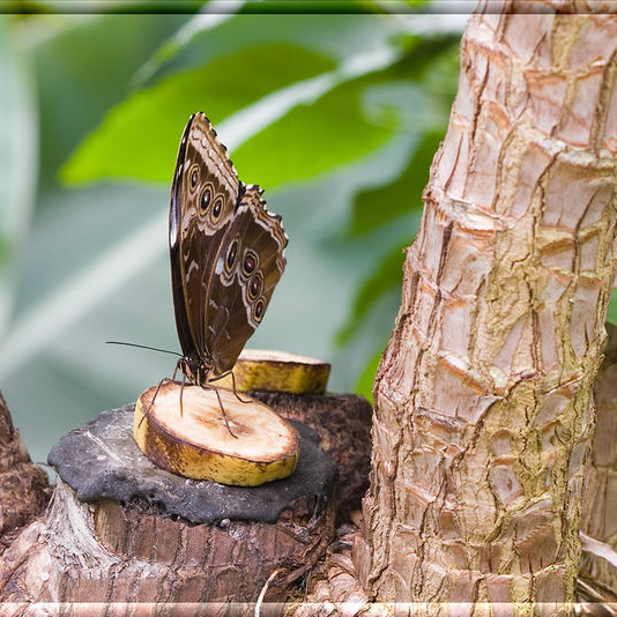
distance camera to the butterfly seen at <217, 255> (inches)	12.0
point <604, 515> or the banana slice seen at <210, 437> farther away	point <604, 515>
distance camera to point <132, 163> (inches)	16.0
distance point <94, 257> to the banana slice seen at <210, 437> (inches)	6.9
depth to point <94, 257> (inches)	17.8
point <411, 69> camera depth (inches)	16.5
